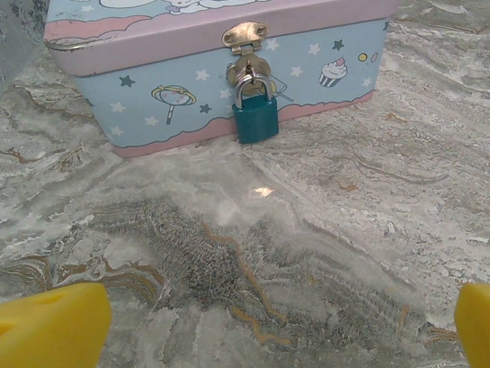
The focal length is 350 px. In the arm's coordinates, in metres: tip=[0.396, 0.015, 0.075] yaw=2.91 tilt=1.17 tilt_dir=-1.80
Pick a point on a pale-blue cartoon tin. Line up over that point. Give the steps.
Pale-blue cartoon tin: at (147, 55)
Going straight down, the gripper lands at: (275, 357)
Gap right in the picture ≈ -0.060 m
Gap up in the picture ≈ 0.110 m
Picture right, in the arm's axes = (cos(yaw), sin(yaw)) = (cos(2.91), sin(2.91)) = (-0.973, 0.230)
Picture up, in the arm's axes = (-sin(yaw), cos(yaw)) = (-0.230, -0.973)
Move = gap right · picture right + gap up · picture up = -0.060 · (-0.973, 0.230) + 0.110 · (-0.230, -0.973) = (0.033, -0.121) m
Goal = tip + move = (0.396, 0.015) + (0.033, -0.121) = (0.429, -0.106) m
Distance to move = √(0.033² + (-0.121)²) = 0.125 m
Already lined up (within 0.02 m)? 0.125 ≥ 0.02, so no
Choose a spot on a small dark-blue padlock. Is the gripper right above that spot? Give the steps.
Small dark-blue padlock: at (255, 116)
Going straight down, the gripper lands at: (275, 357)
Gap right in the picture ≈ -0.011 m
Gap up in the picture ≈ 0.113 m
Picture right, in the arm's axes = (cos(yaw), sin(yaw)) = (cos(2.91), sin(2.91)) = (-0.973, 0.230)
Picture up, in the arm's axes = (-sin(yaw), cos(yaw)) = (-0.230, -0.973)
Move = gap right · picture right + gap up · picture up = -0.011 · (-0.973, 0.230) + 0.113 · (-0.230, -0.973) = (-0.015, -0.112) m
Goal = tip + move = (0.396, 0.015) + (-0.015, -0.112) = (0.381, -0.097) m
Distance to move = √((-0.015)² + (-0.112)²) = 0.113 m
Lined up (within 0.02 m)? 0.113 ≥ 0.02, so no
